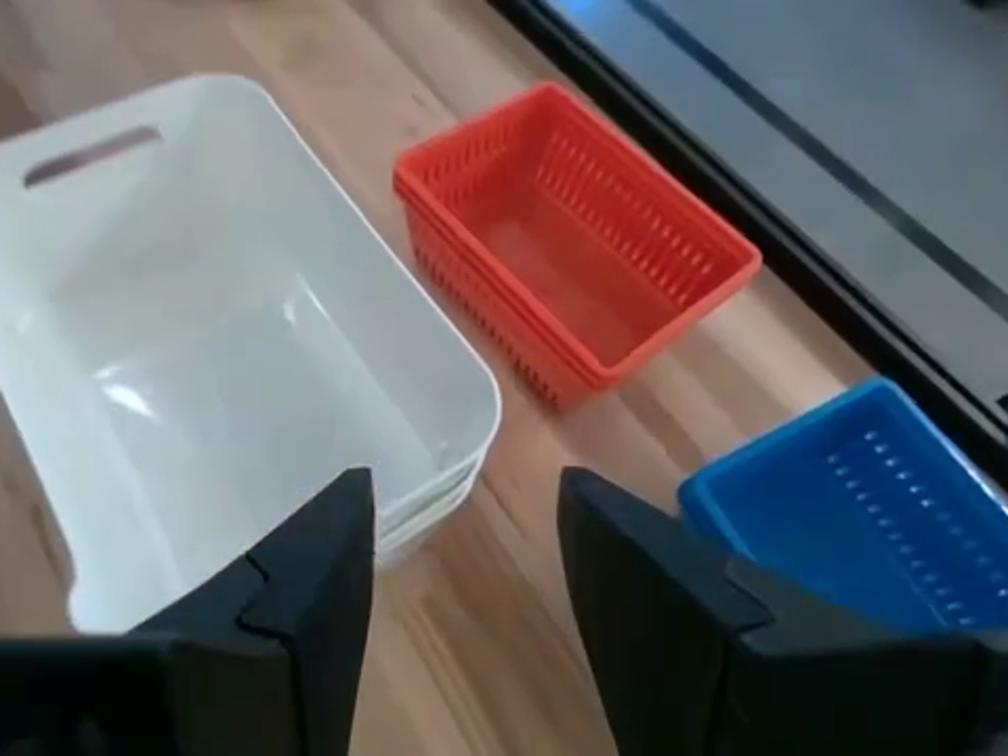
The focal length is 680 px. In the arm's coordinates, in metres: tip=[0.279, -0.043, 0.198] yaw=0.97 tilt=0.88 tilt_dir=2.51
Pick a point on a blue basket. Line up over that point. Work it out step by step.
Blue basket: at (847, 500)
Where the gripper would land: (413, 668)
Offset right in the image ≈ 0.213 m
Offset up in the image ≈ 0.077 m
Image right, in the arm's axes = (cos(yaw), sin(yaw)) = (cos(0.97), sin(0.97)) = (0.565, 0.825)
Image up, in the arm's axes = (-sin(yaw), cos(yaw)) = (-0.825, 0.565)
Move = offset right × image right + offset up × image up = 0.213 × (0.565, 0.825) + 0.077 × (-0.825, 0.565) = (0.057, 0.219) m
Goal = tip + move = (0.279, -0.043) + (0.057, 0.219) = (0.336, 0.176) m
Distance to move = √(0.057² + 0.219²) = 0.226 m
Already lined up (within 0.02 m)? 0.226 ≥ 0.02, so no
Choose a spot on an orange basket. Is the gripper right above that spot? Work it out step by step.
Orange basket: at (586, 255)
Where the gripper would land: (413, 668)
Offset right in the image ≈ 0.102 m
Offset up in the image ≈ 0.224 m
Image right, in the arm's axes = (cos(yaw), sin(yaw)) = (cos(0.97), sin(0.97)) = (0.565, 0.825)
Image up, in the arm's axes = (-sin(yaw), cos(yaw)) = (-0.825, 0.565)
Move = offset right × image right + offset up × image up = 0.102 × (0.565, 0.825) + 0.224 × (-0.825, 0.565) = (-0.127, 0.211) m
Goal = tip + move = (0.279, -0.043) + (-0.127, 0.211) = (0.152, 0.168) m
Distance to move = √((-0.127)² + 0.211²) = 0.246 m
Lined up (within 0.02 m)? 0.246 ≥ 0.02, so no
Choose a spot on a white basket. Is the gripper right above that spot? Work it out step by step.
White basket: at (232, 358)
Where the gripper would land: (413, 668)
Offset right in the image ≈ -0.095 m
Offset up in the image ≈ 0.149 m
Image right, in the arm's axes = (cos(yaw), sin(yaw)) = (cos(0.97), sin(0.97)) = (0.565, 0.825)
Image up, in the arm's axes = (-sin(yaw), cos(yaw)) = (-0.825, 0.565)
Move = offset right × image right + offset up × image up = -0.095 × (0.565, 0.825) + 0.149 × (-0.825, 0.565) = (-0.177, 0.006) m
Goal = tip + move = (0.279, -0.043) + (-0.177, 0.006) = (0.102, -0.037) m
Distance to move = √((-0.177)² + 0.006²) = 0.177 m
Lined up (within 0.02 m)? 0.177 ≥ 0.02, so no
